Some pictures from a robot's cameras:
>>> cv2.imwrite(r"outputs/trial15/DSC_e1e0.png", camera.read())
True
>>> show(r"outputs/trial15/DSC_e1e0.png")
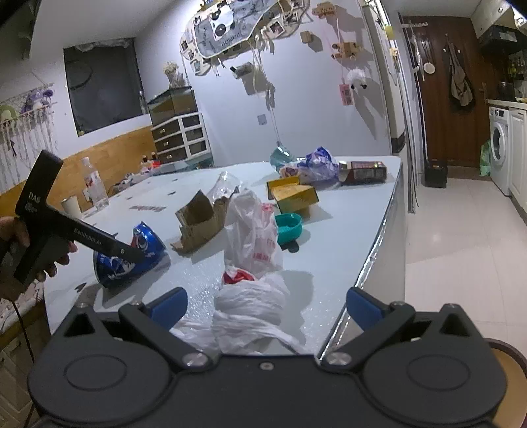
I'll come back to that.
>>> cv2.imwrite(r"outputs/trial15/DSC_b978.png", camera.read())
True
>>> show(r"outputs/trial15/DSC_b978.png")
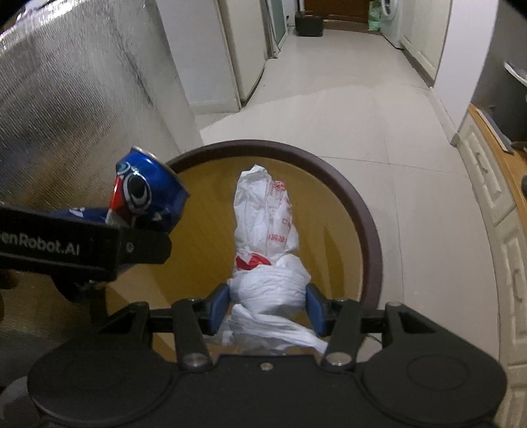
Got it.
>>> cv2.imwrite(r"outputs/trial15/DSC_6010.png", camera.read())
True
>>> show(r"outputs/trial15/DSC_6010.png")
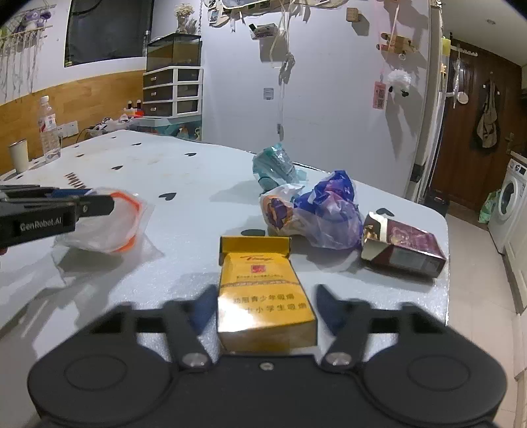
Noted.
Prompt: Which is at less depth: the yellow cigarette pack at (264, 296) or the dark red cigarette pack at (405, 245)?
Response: the yellow cigarette pack

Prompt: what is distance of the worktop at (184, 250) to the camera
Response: around 9.3 in

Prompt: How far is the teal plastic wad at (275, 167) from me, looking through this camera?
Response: around 12.8 in

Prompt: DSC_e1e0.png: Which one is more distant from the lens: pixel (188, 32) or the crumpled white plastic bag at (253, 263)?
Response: pixel (188, 32)

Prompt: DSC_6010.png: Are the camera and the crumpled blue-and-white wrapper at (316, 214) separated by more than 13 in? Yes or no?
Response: no

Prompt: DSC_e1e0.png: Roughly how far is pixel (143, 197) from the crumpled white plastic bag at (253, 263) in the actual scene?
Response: around 29.8 in

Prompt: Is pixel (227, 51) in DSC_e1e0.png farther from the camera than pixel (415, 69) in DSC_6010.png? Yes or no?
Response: yes

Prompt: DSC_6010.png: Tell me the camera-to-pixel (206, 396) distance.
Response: around 1.7 in

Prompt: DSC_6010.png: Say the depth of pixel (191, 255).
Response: around 9.1 in

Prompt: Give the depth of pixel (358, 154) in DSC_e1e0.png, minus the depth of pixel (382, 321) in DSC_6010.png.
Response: 39.9 in

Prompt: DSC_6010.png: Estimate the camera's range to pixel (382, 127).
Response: around 31.0 in

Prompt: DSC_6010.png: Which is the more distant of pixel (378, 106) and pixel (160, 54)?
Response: pixel (160, 54)

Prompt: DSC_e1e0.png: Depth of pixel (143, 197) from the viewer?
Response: around 31.1 in

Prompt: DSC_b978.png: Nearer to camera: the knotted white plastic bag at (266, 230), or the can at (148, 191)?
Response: the can

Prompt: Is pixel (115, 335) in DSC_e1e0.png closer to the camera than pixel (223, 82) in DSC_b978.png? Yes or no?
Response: yes

